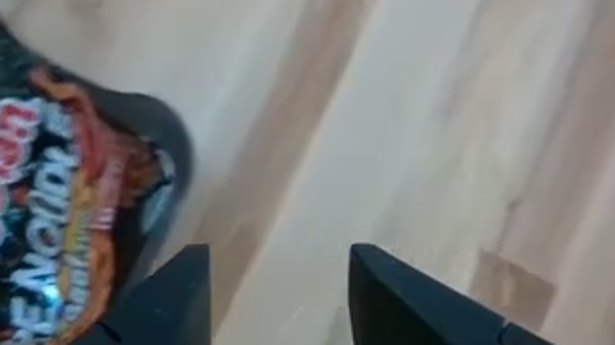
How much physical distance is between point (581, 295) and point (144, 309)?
27.4cm

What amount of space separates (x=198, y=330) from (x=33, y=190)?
0.133m

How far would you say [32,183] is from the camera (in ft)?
0.637

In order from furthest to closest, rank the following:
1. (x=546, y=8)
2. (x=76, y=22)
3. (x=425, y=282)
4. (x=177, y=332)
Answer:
(x=546, y=8) > (x=76, y=22) > (x=425, y=282) > (x=177, y=332)

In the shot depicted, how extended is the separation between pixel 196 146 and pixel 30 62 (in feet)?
0.330

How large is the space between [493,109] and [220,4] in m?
0.138

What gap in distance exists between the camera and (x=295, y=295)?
28.5cm

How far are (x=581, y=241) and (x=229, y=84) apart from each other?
17.8cm

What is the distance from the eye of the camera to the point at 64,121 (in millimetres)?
203

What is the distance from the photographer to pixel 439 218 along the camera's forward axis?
30.0cm

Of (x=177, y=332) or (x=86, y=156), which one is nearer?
(x=177, y=332)

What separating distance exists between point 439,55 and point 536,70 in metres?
0.047

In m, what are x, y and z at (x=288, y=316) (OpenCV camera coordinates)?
(-0.010, 0.065, 0.284)

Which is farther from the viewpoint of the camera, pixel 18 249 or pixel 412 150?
pixel 412 150

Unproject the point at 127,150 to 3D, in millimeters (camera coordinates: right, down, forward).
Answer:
(-67, -8, 227)

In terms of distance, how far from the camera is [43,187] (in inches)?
7.77

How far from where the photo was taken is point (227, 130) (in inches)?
11.33

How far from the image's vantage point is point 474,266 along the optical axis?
0.987ft

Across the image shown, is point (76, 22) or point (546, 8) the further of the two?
point (546, 8)

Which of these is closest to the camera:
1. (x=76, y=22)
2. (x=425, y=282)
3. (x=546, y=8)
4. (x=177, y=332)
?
(x=177, y=332)

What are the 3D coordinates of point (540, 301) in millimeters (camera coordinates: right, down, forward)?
(105, 59, 304)

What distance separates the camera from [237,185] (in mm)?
286

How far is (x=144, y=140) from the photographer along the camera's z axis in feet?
0.766
